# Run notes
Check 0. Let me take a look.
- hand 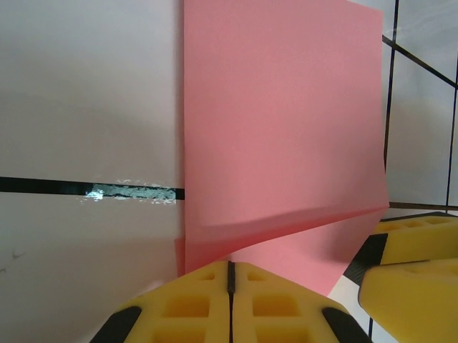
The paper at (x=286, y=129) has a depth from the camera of 0.126 m.
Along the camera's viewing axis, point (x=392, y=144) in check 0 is 0.179 m out.
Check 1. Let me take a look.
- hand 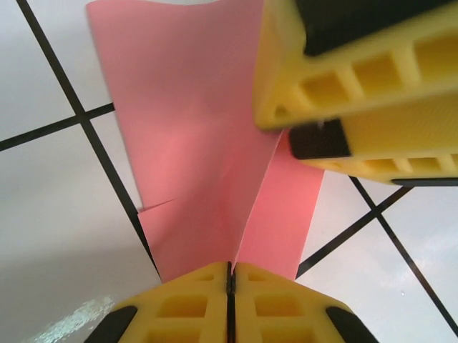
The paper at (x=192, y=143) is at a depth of 0.123 m.
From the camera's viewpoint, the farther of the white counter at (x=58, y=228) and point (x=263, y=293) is the white counter at (x=58, y=228).
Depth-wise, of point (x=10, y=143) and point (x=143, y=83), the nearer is point (x=10, y=143).
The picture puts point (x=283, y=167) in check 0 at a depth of 0.125 m.
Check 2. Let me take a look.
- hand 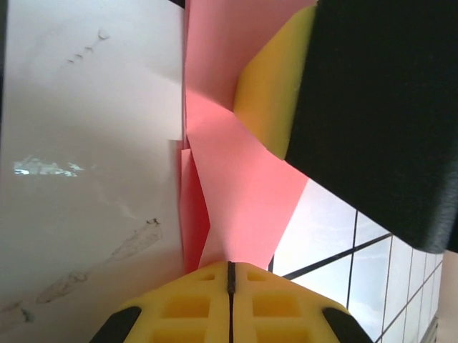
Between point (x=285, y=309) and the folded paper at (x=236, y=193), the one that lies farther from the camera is the folded paper at (x=236, y=193).
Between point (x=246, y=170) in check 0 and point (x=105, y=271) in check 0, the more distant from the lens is point (x=246, y=170) in check 0.
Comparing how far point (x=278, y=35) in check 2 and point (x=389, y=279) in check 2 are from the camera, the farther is point (x=389, y=279) in check 2.
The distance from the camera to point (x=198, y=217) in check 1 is 0.113 m.
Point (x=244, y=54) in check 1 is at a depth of 0.146 m.
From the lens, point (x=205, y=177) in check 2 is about 0.095 m away.
